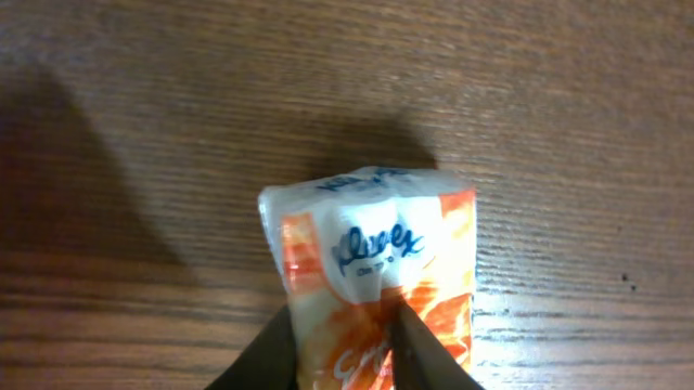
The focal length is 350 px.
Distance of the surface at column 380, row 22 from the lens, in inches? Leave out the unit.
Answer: 3.7
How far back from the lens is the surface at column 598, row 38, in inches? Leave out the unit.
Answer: 4.1
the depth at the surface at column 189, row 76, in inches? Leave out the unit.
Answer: 3.6
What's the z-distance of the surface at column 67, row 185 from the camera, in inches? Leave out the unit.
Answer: 3.7
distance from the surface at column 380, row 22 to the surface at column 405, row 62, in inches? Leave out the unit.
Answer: 0.5
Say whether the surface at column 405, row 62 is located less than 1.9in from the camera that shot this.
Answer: No
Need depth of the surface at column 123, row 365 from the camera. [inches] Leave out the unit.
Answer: 4.2
